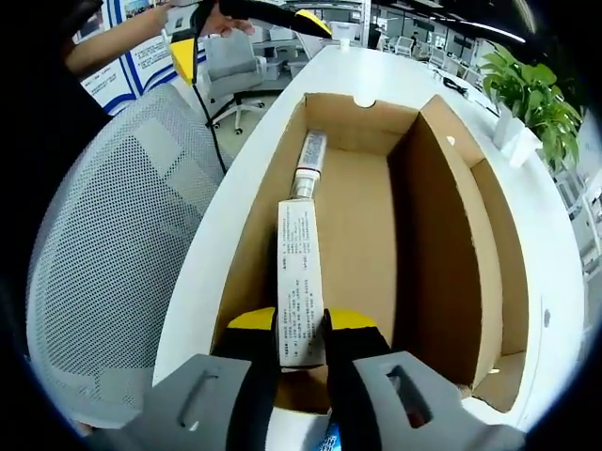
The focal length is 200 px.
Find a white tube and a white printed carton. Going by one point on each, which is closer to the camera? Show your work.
White tube: pixel (311, 155), depth ≈ 23.0 cm
White printed carton: pixel (299, 272), depth ≈ 12.3 cm
Comparison: 12.3 < 23.0
Answer: white printed carton
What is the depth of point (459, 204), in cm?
12.2
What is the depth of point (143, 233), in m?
0.194
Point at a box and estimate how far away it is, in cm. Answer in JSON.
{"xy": [437, 235], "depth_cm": 14.8}
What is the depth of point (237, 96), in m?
1.755
